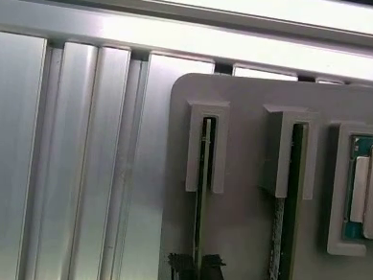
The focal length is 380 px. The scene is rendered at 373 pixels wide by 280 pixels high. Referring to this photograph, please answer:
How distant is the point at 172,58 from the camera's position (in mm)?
177

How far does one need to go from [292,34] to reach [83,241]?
0.141 meters

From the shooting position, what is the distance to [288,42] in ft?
0.596

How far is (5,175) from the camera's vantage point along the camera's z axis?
177mm

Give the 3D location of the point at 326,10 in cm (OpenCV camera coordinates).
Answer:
(6.6, -6.1, 18.0)

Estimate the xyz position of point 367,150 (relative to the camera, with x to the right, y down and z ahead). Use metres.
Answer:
(0.079, 0.004, 0.165)

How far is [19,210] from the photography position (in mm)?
178

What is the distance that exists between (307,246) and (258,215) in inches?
1.09

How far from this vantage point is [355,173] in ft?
0.539

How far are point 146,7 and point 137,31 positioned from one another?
12 millimetres

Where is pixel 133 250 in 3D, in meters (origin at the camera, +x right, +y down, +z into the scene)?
(-0.026, 0.053, 0.179)

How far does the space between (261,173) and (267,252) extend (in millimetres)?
36

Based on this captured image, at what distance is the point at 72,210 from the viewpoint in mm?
179

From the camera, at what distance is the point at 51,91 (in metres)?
0.177

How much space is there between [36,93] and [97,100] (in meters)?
0.029

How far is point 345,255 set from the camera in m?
0.176

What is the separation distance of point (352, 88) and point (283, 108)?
1.33 inches

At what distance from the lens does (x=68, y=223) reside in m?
0.179
